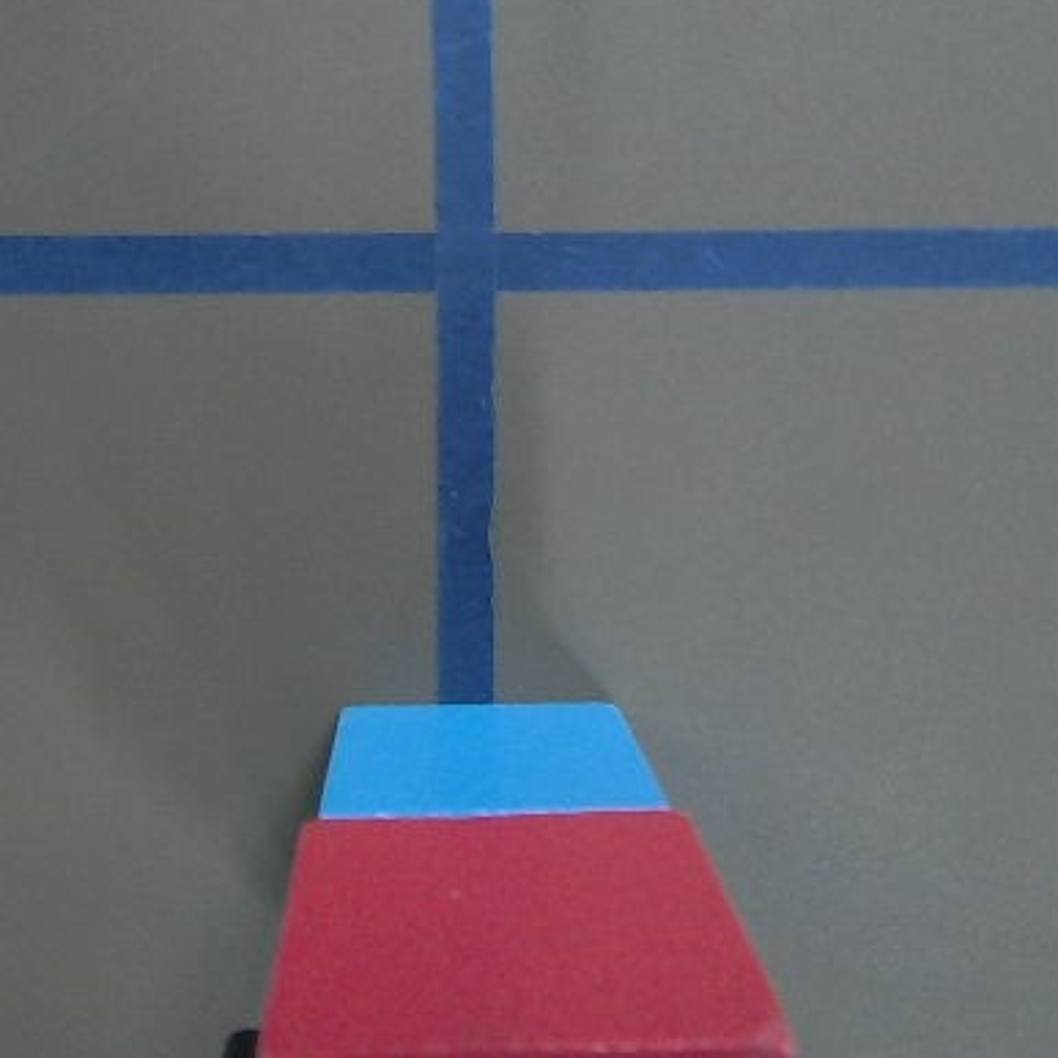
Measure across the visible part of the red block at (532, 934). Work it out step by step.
Actual size ≈ 5.1 cm
Opposite edges: (283, 934), (744, 934)
Size in pixels = 744 - 283 = 461 px
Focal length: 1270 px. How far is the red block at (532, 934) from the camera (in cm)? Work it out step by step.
Depth = focal length × actual size / size in pixels = 1270 × 5.1 / 461 = 14.0 cm
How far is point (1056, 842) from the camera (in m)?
0.23
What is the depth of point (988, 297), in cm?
21.8
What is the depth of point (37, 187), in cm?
21.9
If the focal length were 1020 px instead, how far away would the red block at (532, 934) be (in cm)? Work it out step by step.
Depth = focal length × actual size / size in pixels = 1020 × 5.1 / 461 = 11.3 cm
